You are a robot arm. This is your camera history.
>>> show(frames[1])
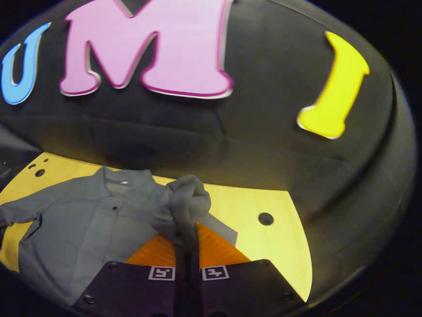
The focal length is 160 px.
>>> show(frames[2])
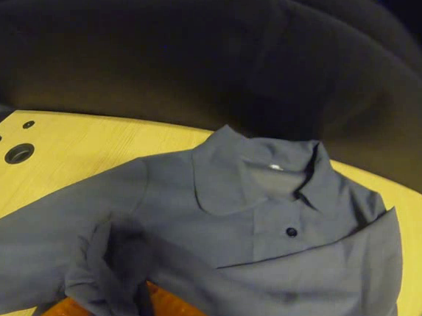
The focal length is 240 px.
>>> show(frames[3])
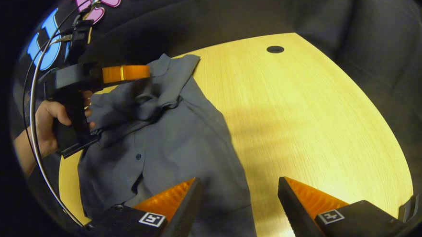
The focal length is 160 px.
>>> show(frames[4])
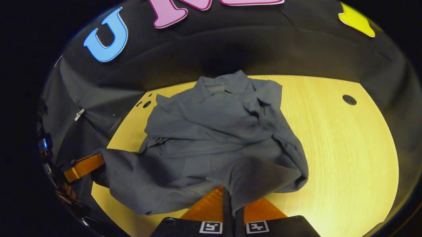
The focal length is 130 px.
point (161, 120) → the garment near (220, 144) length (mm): 203
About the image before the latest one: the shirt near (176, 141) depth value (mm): 284
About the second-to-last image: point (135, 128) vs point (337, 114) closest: point (337, 114)
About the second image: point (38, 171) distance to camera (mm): 263
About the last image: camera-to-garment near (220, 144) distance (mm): 285
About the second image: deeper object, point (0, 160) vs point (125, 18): point (0, 160)
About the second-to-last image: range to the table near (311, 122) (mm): 222
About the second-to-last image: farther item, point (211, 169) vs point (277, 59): point (277, 59)
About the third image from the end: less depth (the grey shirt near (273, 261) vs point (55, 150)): grey shirt near (273, 261)
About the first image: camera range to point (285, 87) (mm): 234
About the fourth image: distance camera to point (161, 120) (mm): 378
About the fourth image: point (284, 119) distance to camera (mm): 275
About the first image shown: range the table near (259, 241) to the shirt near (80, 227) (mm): 469
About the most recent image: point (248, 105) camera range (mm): 346
